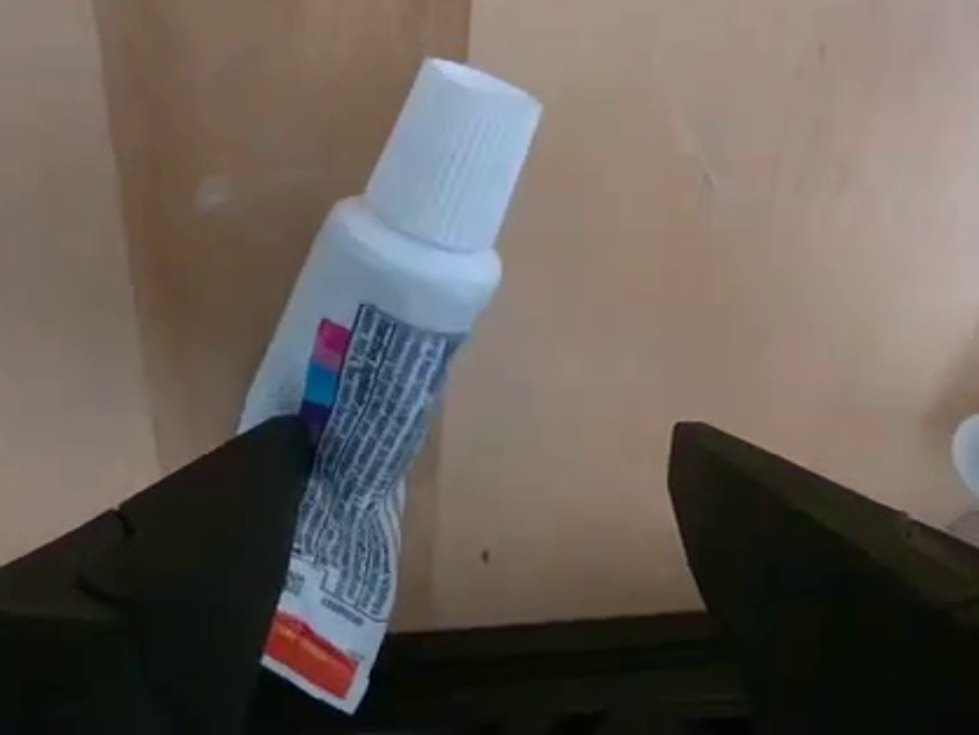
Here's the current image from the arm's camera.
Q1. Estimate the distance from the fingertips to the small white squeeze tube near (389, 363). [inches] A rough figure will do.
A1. 1 inch

